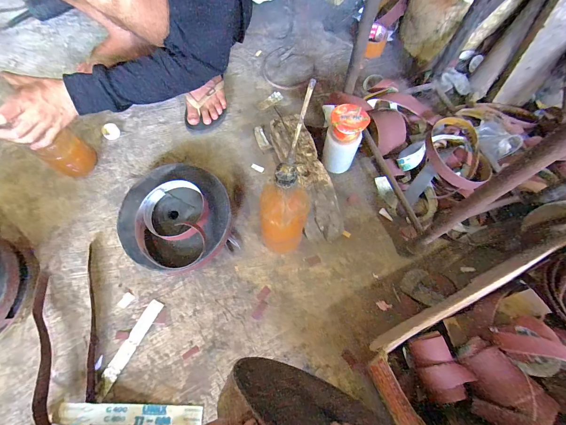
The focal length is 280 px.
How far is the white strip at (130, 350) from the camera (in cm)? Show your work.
Edge pixels: (159, 302), (96, 399)
True span ~ 21.5 cm
Apparent span = sqrt((159 - 96)**2 + (399 - 302)**2) = 116 px
Depth = focal length * true span / apparent span = 280 * 21.5 / 116 = 51.9 cm
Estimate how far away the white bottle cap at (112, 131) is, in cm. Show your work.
Edge pixels: (101, 131), (120, 131)
True span ~ 4.8 cm
Apparent span = 120 - 101 = 19 px
Depth = focal length * true span / apparent span = 280 * 4.8 / 19 = 70.7 cm
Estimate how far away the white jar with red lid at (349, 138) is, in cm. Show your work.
Edge pixels: (356, 104), (327, 170)
True span ~ 15.7 cm
Apparent span = sqrt((356 - 327)**2 + (170 - 104)**2) = 72 px
Depth = focal length * true span / apparent span = 280 * 15.7 / 72 = 61.1 cm
